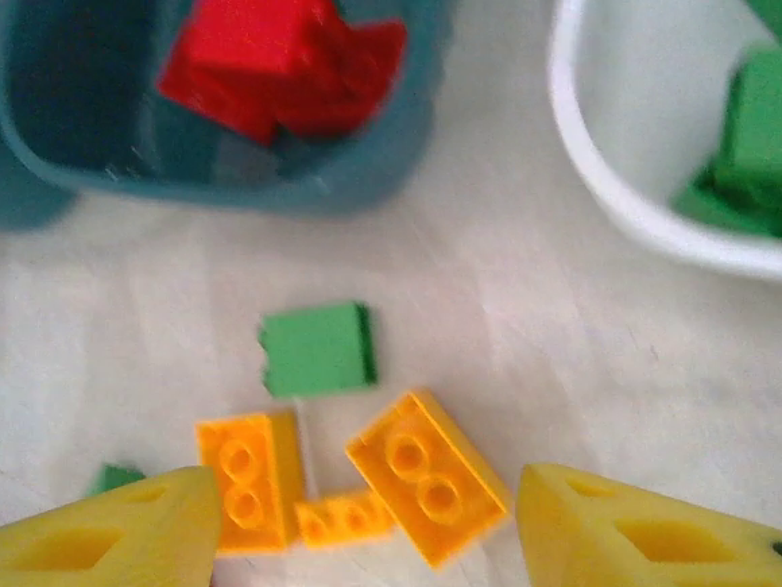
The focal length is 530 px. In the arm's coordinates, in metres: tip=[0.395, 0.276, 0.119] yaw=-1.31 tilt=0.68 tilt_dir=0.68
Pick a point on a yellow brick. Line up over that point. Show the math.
Yellow brick: pixel (442, 494)
Going straight down, the gripper lands at: (446, 439)
Gap right in the picture ~ -0.001 m
Gap up in the picture ~ -0.017 m
Picture right, in the arm's axes = (cos(yaw), sin(yaw)) = (cos(-1.31), sin(-1.31)) = (0.258, -0.966)
Picture up, in the arm's axes = (-sin(yaw), cos(yaw)) = (0.966, 0.258)
Move = gap right * picture right + gap up * picture up = -0.001 * (0.258, -0.966) + (-0.017) * (0.966, 0.258) = (-0.017, -0.003) m
New position = tip + move = (0.395, 0.276) + (-0.017, -0.003) = (0.378, 0.273) m
Length of the move = sqrt((-0.017)**2 + (-0.003)**2) = 0.017 m
Lined up before the move (within 0.02 m)? 0.017 < 0.02, so yes
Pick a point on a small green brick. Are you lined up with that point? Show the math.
Small green brick: pixel (317, 346)
Going straight down, the gripper lands at: (446, 439)
Gap right in the picture ~ -0.047 m
Gap up in the picture ~ 0.031 m
Picture right, in the arm's axes = (cos(yaw), sin(yaw)) = (cos(-1.31), sin(-1.31)) = (0.258, -0.966)
Picture up, in the arm's axes = (-sin(yaw), cos(yaw)) = (0.966, 0.258)
Move = gap right * picture right + gap up * picture up = -0.047 * (0.258, -0.966) + 0.031 * (0.966, 0.258) = (0.018, 0.053) m
New position = tip + move = (0.395, 0.276) + (0.018, 0.053) = (0.413, 0.329) m
Length of the move = sqrt(0.018**2 + 0.053**2) = 0.056 m
Lined up (within 0.02 m)? 0.056 >= 0.02, so no
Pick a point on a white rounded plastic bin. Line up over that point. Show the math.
White rounded plastic bin: pixel (650, 41)
Going straight down, the gripper lands at: (446, 439)
Gap right in the picture ~ 0.072 m
Gap up in the picture ~ 0.130 m
Picture right, in the arm's axes = (cos(yaw), sin(yaw)) = (cos(-1.31), sin(-1.31)) = (0.258, -0.966)
Picture up, in the arm's axes = (-sin(yaw), cos(yaw)) = (0.966, 0.258)
Move = gap right * picture right + gap up * picture up = 0.072 * (0.258, -0.966) + 0.130 * (0.966, 0.258) = (0.144, -0.036) m
New position = tip + move = (0.395, 0.276) + (0.144, -0.036) = (0.539, 0.240) m
Length of the move = sqrt(0.144**2 + (-0.036)**2) = 0.148 m
Lined up before the move (within 0.02 m)? 0.148 >= 0.02, so no
